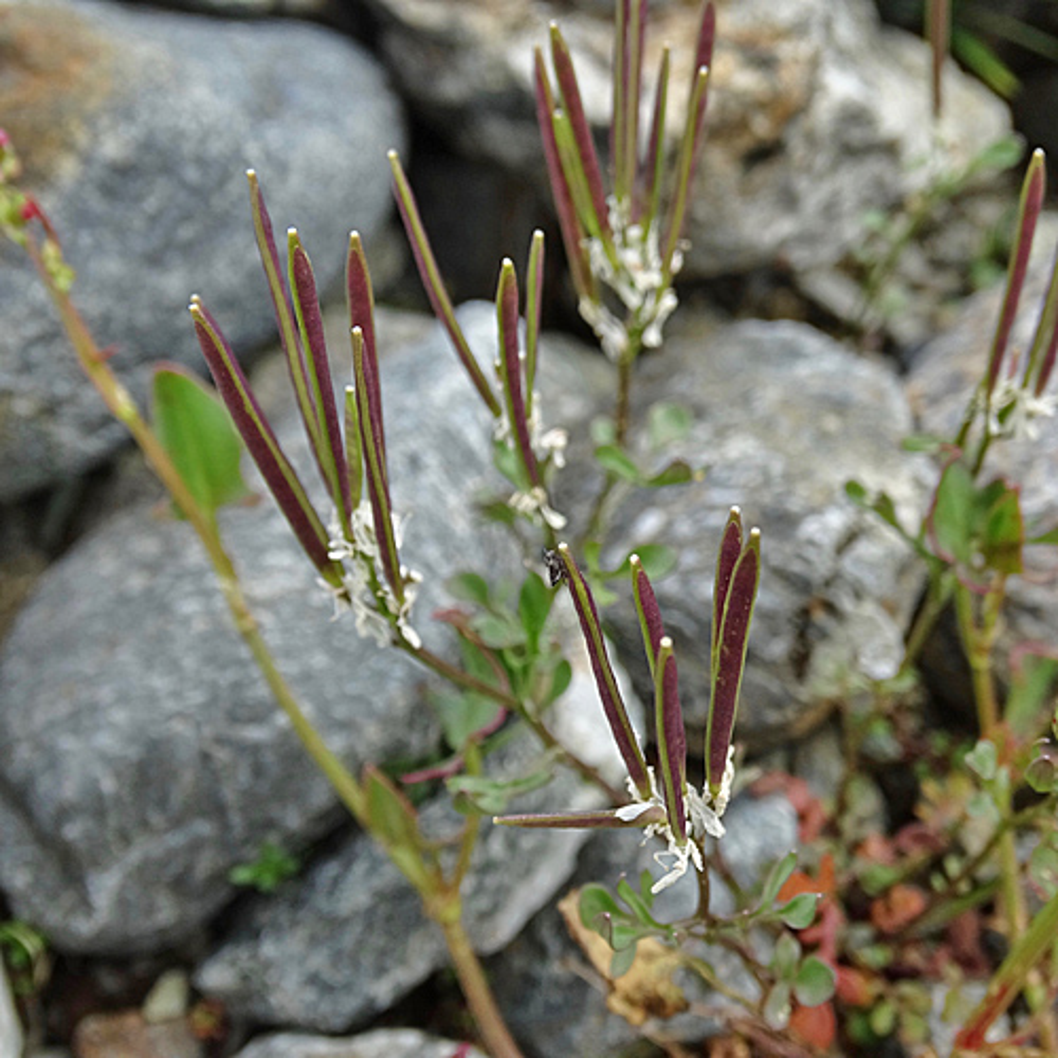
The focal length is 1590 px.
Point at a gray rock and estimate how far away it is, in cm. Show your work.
Pixel: (796, 504)
Edges: (762, 326), (788, 737)
Size in the image = √((788 − 762)² + (737 − 326)²) = 412 px
Real size ≈ 5.8 cm
Distance = focal length × real size ÷ size in the image = 1590 × 5.8 ÷ 412 = 22.4 cm
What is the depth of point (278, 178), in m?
0.256
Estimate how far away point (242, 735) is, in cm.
20.4
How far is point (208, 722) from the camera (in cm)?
20.4
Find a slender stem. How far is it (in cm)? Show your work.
Pixel: (978, 661)
Edges: (961, 585), (993, 739)
Size in the image = √((993 − 961)² + (739 − 585)²) = 157 px
Real size ≈ 1.9 cm
Distance = focal length × real size ÷ size in the image = 1590 × 1.9 ÷ 157 = 19.2 cm
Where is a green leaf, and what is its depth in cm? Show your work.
Pixel: (197, 436)
Edges: (166, 367), (229, 502)
Size in the image = √((229 − 166)² + (502 − 367)²) = 149 px
Real size ≈ 1.8 cm
Distance = focal length × real size ÷ size in the image = 1590 × 1.8 ÷ 149 = 19.2 cm
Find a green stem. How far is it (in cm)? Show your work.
Pixel: (517, 712)
Edges: (398, 640), (627, 798)
Size in the image = √((627 − 398)² + (798 − 640)²) = 278 px
Real size ≈ 2.8 cm
Distance = focal length × real size ÷ size in the image = 1590 × 2.8 ÷ 278 = 16.0 cm
